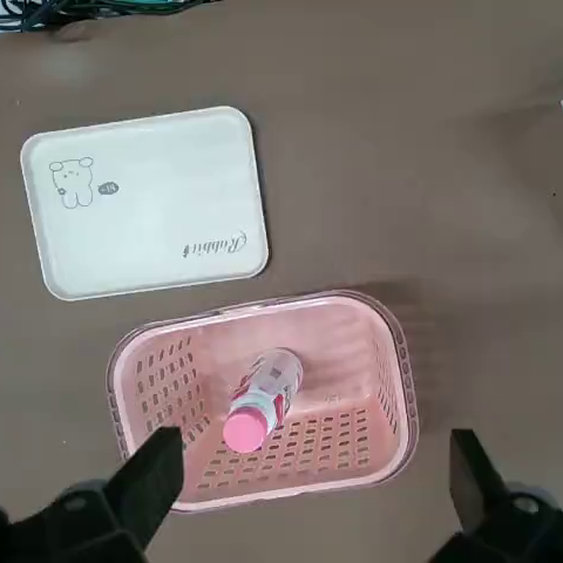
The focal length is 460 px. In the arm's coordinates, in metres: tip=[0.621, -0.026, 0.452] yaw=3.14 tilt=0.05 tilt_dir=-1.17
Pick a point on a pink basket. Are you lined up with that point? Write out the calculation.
Pink basket: pixel (347, 434)
Where the gripper would land: (350, 299)
Offset right in the picture ≈ -0.002 m
Offset up in the picture ≈ -0.155 m
Picture right, in the arm's axes = (cos(yaw), sin(yaw)) = (cos(3.14), sin(3.14)) = (-1.000, 0.002)
Picture up, in the arm's axes = (-sin(yaw), cos(yaw)) = (-0.002, -1.000)
Move = offset right × picture right + offset up × picture up = -0.002 × (-1.000, 0.002) + (-0.155) × (-0.002, -1.000) = (0.002, 0.155) m
Target = tip + move = (0.621, -0.026) + (0.002, 0.155) = (0.623, 0.129) m
Length of the move = √(0.002² + 0.155²) = 0.155 m
Lined up (within 0.02 m)? 0.155 ≥ 0.02, so no
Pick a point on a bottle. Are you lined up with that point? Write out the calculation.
Bottle: pixel (264, 395)
Where the gripper would land: (350, 299)
Offset right in the picture ≈ -0.082 m
Offset up in the picture ≈ -0.079 m
Picture right, in the arm's axes = (cos(yaw), sin(yaw)) = (cos(3.14), sin(3.14)) = (-1.000, 0.002)
Picture up, in the arm's axes = (-sin(yaw), cos(yaw)) = (-0.002, -1.000)
Move = offset right × picture right + offset up × picture up = -0.082 × (-1.000, 0.002) + (-0.079) × (-0.002, -1.000) = (0.082, 0.079) m
Target = tip + move = (0.621, -0.026) + (0.082, 0.079) = (0.703, 0.053) m
Length of the move = √(0.082² + 0.079²) = 0.114 m
Lined up (within 0.02 m)? 0.114 ≥ 0.02, so no
